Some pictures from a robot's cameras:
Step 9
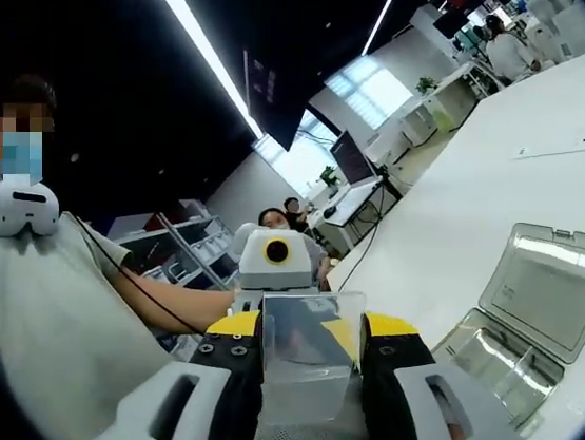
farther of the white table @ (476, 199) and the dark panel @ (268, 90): The dark panel.
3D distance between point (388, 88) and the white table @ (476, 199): 15.6 feet.
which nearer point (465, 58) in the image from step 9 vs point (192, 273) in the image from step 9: Point (192, 273) in the image from step 9.
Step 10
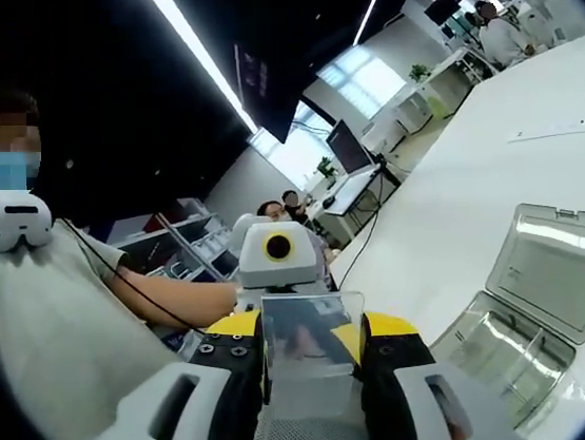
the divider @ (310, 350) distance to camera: 0.3 feet.
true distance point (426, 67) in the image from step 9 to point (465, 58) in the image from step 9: 4.2 feet.
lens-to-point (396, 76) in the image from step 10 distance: 12.1 feet.
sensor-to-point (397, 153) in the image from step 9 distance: 13.5 feet.
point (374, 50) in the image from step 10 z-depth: 11.9 feet.
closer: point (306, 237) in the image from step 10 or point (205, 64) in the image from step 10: Point (306, 237) in the image from step 10.
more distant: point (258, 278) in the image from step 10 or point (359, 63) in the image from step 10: Point (359, 63) in the image from step 10.
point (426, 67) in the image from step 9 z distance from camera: 11.4 feet.
